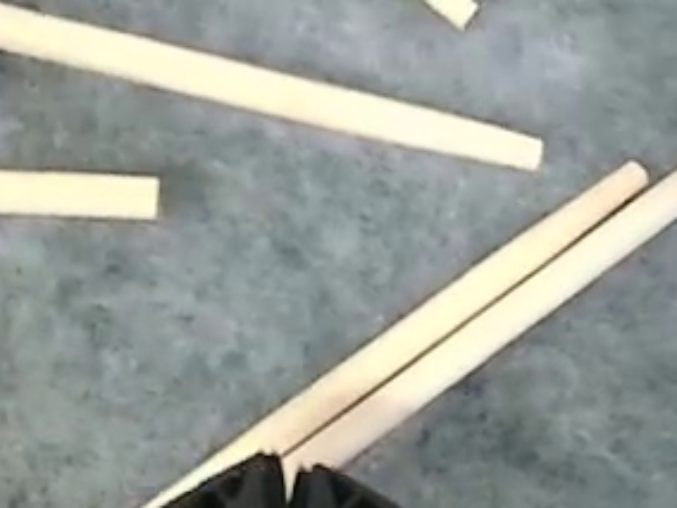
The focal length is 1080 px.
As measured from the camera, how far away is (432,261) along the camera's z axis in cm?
15.6

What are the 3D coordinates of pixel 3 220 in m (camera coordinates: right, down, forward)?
(-0.046, -0.005, 0.149)

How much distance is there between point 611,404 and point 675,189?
0.033 m

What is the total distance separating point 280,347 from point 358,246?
1.8 centimetres

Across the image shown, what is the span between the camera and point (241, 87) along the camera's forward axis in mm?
156

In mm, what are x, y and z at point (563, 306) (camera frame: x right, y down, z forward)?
(33, 8, 158)

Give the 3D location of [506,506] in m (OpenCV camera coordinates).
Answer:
(0.024, 0.036, 0.152)

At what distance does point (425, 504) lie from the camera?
151 millimetres

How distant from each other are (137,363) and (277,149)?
0.120 feet

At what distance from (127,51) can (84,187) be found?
0.021m

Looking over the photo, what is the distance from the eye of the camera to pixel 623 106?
0.538 feet

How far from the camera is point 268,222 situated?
0.507ft

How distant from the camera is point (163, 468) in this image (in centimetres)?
14.7

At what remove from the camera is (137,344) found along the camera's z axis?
14.9cm

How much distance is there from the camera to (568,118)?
0.162 metres

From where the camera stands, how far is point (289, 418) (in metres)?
0.147

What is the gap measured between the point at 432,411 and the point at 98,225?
0.054m
